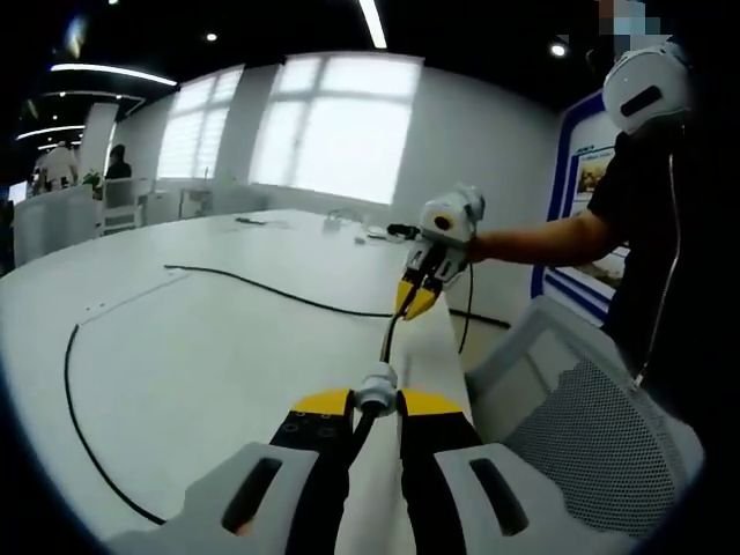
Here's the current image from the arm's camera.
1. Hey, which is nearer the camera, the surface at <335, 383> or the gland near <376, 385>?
The gland near <376, 385>
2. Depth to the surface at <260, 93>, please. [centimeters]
Roughly 217.5 cm
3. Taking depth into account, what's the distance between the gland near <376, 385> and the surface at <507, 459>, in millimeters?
Roughly 78 mm
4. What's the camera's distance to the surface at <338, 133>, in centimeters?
Roughly 220.2 cm
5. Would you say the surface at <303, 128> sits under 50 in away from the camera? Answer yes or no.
No
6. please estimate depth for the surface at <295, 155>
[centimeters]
Roughly 234.6 cm
